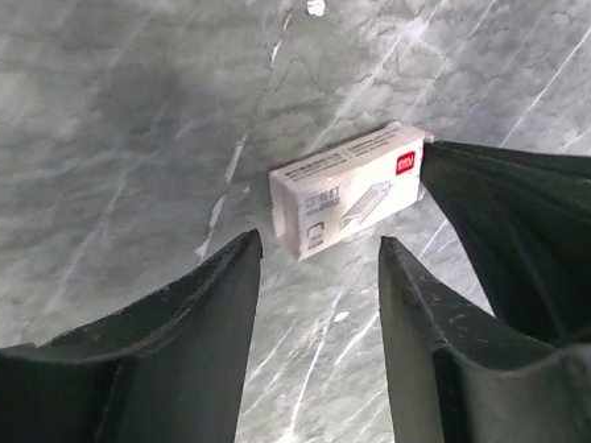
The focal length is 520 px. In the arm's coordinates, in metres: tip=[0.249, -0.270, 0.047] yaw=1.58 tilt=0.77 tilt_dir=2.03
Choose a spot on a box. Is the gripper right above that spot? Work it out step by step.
Box: pixel (338, 191)
Going straight down, the gripper lands at: (252, 192)
Gap right in the image ≈ 0.020 m
Gap up in the image ≈ 0.001 m
Image right, in the arm's axes = (cos(yaw), sin(yaw)) = (cos(1.58), sin(1.58)) = (-0.009, 1.000)
Image up, in the arm's axes = (-sin(yaw), cos(yaw)) = (-1.000, -0.009)
Move = gap right × image right + gap up × image up = 0.020 × (-0.009, 1.000) + 0.001 × (-1.000, -0.009) = (-0.001, 0.020) m
Goal = tip + move = (0.249, -0.270) + (-0.001, 0.020) = (0.248, -0.250) m
Length of the move = √((-0.001)² + 0.020²) = 0.02002 m
Lined up (within 0.02 m)? 0.02002 ≥ 0.02, so no
